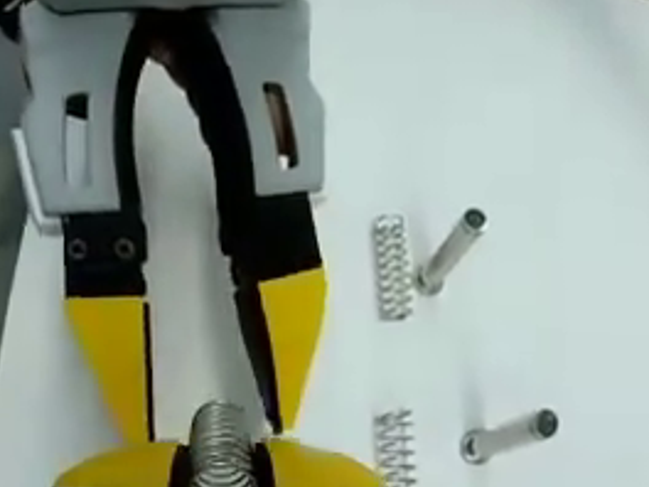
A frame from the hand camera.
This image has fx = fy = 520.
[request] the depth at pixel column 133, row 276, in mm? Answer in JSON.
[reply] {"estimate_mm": 128}
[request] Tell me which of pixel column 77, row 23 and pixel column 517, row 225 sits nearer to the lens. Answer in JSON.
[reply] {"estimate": "pixel column 77, row 23"}
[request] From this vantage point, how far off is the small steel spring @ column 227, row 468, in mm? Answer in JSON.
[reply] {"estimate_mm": 115}
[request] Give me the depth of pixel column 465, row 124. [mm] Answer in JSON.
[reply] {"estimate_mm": 325}
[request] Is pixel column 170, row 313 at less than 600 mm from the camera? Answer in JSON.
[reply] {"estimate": true}
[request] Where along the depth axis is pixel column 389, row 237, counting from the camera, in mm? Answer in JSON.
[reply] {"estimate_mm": 264}
